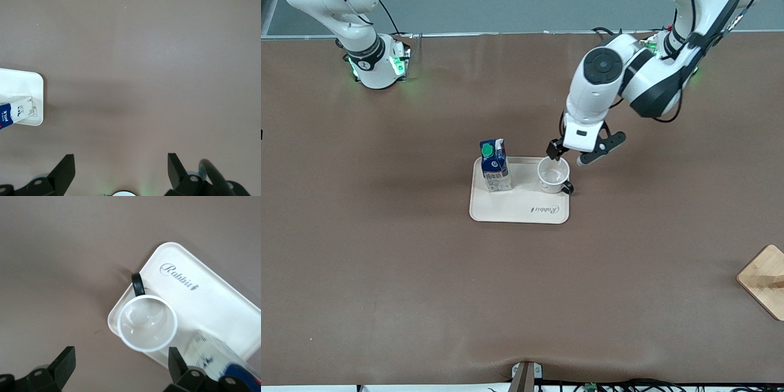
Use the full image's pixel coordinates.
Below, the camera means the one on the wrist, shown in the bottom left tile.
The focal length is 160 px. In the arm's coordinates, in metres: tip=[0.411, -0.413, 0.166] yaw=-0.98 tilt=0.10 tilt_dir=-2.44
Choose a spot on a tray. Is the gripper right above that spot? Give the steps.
Tray: pixel (212, 298)
Where the gripper would land: (125, 310)
Offset right in the image ≈ 0.178 m
Offset up in the image ≈ 0.024 m
Image right, in the arm's axes = (cos(yaw), sin(yaw)) = (cos(-0.98), sin(-0.98)) = (0.557, -0.830)
Image up, in the arm's axes = (-sin(yaw), cos(yaw)) = (0.830, 0.557)
Move = offset right * image right + offset up * image up = 0.178 * (0.557, -0.830) + 0.024 * (0.830, 0.557) = (0.119, -0.134) m
Goal = tip + move = (0.411, -0.413) + (0.119, -0.134) = (0.530, -0.547) m
Distance to move = sqrt(0.119^2 + (-0.134)^2) = 0.179 m
Lined up (within 0.02 m)? 0.179 >= 0.02, so no
